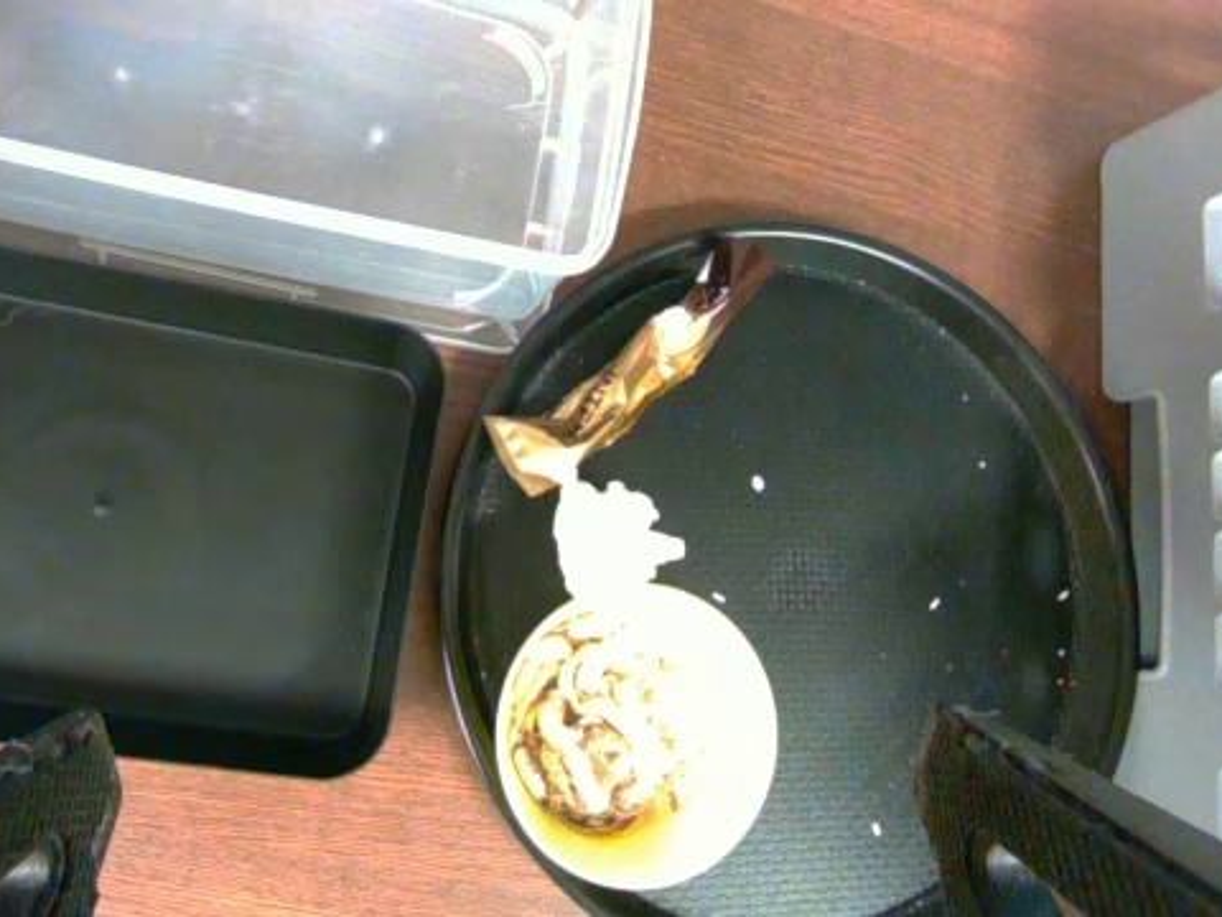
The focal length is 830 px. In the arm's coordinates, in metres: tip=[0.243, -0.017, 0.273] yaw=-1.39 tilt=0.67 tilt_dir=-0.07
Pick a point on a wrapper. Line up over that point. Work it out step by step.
Wrapper: pixel (627, 383)
Spot straight below the gripper: (395, 650)
Gap right in the picture ≈ 0.102 m
Gap up in the picture ≈ 0.124 m
Picture right, in the arm's axes = (cos(yaw), sin(yaw)) = (cos(-1.39), sin(-1.39)) = (0.180, -0.984)
Picture up, in the arm's axes = (-sin(yaw), cos(yaw)) = (0.984, 0.180)
Move = gap right · picture right + gap up · picture up = 0.102 · (0.180, -0.984) + 0.124 · (0.984, 0.180) = (0.140, -0.078) m
Goal = tip + move = (0.243, -0.017) + (0.140, -0.078) = (0.383, -0.095) m
Distance to move = √(0.140² + (-0.078)²) = 0.160 m
Lined up before moving (within 0.02 m)? 0.160 ≥ 0.02, so no
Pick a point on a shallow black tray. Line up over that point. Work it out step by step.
Shallow black tray: pixel (90, 510)
Spot straight below the gripper: (395, 650)
Gap right in the picture ≈ -0.132 m
Gap up in the picture ≈ 0.058 m
Picture right, in the arm's axes = (cos(yaw), sin(yaw)) = (cos(-1.39), sin(-1.39)) = (0.180, -0.984)
Picture up, in the arm's axes = (-sin(yaw), cos(yaw)) = (0.984, 0.180)
Move = gap right · picture right + gap up · picture up = -0.132 · (0.180, -0.984) + 0.058 · (0.984, 0.180) = (0.033, 0.140) m
Goal = tip + move = (0.243, -0.017) + (0.033, 0.140) = (0.276, 0.123) m
Distance to move = √(0.033² + 0.140²) = 0.144 m
Lined up before moving (within 0.02 m)? 0.144 ≥ 0.02, so no
